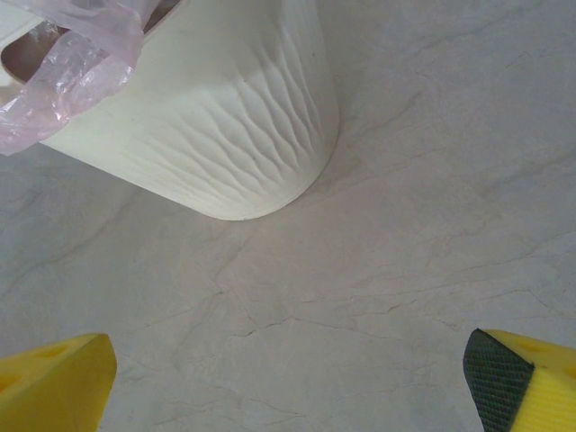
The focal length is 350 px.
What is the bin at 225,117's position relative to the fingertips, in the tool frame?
Left by 3.7 centimeters, then up by 3.3 centimeters, then forward by 14.7 centimeters.
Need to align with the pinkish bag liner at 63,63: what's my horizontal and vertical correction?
Left by 8.9 centimeters, then up by 6.6 centimeters.
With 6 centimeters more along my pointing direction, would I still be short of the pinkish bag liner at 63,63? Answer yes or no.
Yes.
